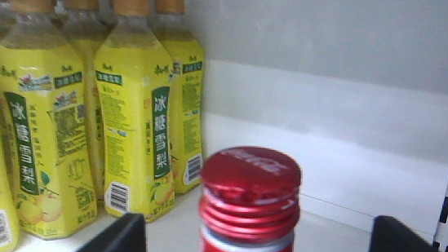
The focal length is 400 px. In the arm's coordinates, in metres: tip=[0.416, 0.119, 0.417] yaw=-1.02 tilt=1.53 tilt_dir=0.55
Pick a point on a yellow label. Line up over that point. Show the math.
Yellow label: pixel (41, 80)
Spot straight below the gripper: (260, 244)
Error right in the picture ≈ -0.169 m
Error up in the picture ≈ 0.216 m
Picture right, in the arm's axes = (cos(yaw), sin(yaw)) = (cos(-1.02), sin(-1.02)) = (0.523, -0.852)
Picture up, in the arm's axes = (-sin(yaw), cos(yaw)) = (0.852, 0.523)
Move = error right · picture right + error up · picture up = -0.169 · (0.523, -0.852) + 0.216 · (0.852, 0.523) = (0.096, 0.257) m
Target = tip + move = (0.416, 0.119) + (0.096, 0.257) = (0.512, 0.376) m
Distance to move = √(0.096² + 0.257²) = 0.274 m
Lined up before moving (within 0.02 m)? 0.274 ≥ 0.02, so no
